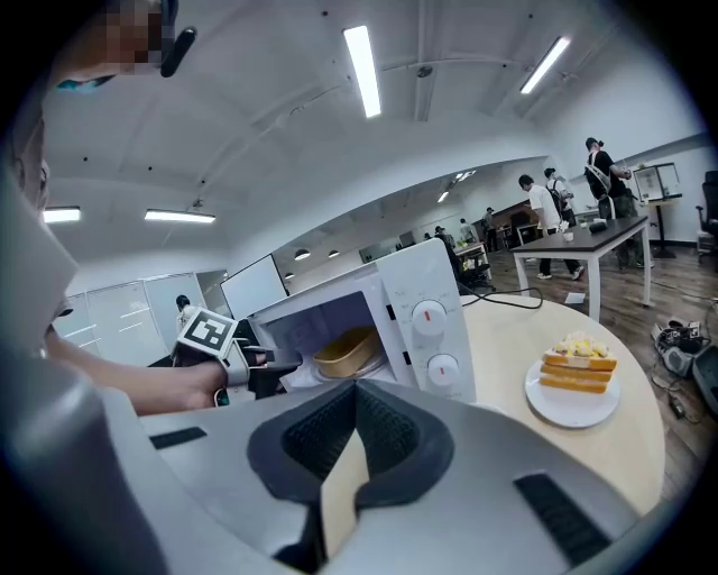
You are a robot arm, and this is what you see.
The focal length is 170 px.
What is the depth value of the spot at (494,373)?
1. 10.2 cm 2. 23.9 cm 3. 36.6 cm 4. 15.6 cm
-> 2.
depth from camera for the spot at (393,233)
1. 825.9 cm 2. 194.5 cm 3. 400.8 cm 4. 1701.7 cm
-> 3.
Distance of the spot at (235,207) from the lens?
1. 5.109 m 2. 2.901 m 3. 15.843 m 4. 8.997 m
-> 2.
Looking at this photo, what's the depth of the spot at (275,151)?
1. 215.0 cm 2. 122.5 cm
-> 1.
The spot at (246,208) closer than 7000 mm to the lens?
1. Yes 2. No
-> 1.
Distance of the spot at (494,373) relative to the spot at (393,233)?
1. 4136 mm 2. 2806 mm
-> 1.
